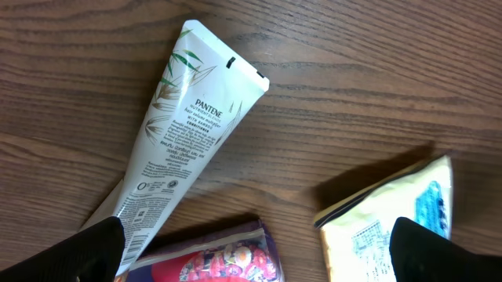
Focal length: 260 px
Suppose a haze effect is added that grows stronger toward the bottom of the picture; which of the packet seen at (412,195) or the white tube seen at (212,87) looks hazier?
The packet.

If a laser pointer's dot moved from the white tube seen at (212,87) to the packet seen at (412,195) on a screen displaying this picture, would it travel right or left?
Right.

After turning the picture upside down, would the packet seen at (412,195) end up nearer the top edge than the white tube seen at (212,87)?
Yes.

Drawing a vertical divider line midway between the packet seen at (412,195) and the white tube seen at (212,87), which side of it is the packet seen at (412,195) on, left or right?
Right.

